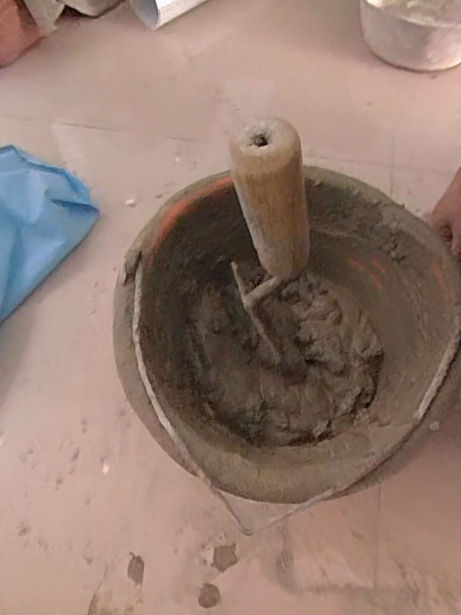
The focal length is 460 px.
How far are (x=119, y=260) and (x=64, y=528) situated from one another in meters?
0.277

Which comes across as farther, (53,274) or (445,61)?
(445,61)

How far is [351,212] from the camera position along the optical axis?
378 mm

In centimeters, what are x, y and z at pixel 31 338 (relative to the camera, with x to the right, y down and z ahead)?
(-20.4, 3.2, 48.4)

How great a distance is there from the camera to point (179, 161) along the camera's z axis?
59.5 cm

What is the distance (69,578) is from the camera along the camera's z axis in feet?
1.269

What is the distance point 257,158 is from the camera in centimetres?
20.6

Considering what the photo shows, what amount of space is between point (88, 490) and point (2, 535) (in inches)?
3.09

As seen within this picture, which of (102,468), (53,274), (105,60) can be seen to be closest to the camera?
(102,468)

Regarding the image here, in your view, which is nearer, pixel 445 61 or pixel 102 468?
pixel 102 468

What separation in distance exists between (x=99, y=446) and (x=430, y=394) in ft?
0.991

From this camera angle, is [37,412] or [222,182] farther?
[37,412]

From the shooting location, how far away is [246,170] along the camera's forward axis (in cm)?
20.8

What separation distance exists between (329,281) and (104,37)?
21.96 inches

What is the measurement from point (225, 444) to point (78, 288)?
254 millimetres

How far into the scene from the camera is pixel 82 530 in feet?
1.321

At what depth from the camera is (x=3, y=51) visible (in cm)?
67.6

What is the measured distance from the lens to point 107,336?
1.642ft

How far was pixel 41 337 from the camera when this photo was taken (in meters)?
0.485

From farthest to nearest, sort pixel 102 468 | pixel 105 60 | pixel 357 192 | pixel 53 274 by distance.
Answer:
pixel 105 60 > pixel 53 274 > pixel 102 468 > pixel 357 192

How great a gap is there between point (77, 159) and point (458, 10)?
1.977 ft

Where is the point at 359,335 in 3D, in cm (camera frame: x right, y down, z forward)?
(11.6, 2.5, 40.7)

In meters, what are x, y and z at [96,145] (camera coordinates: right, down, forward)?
(-0.169, -0.205, 0.598)
